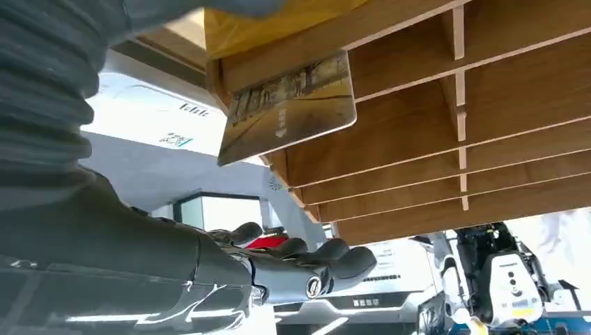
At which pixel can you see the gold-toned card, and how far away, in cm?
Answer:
[289, 105], 11.5 centimetres
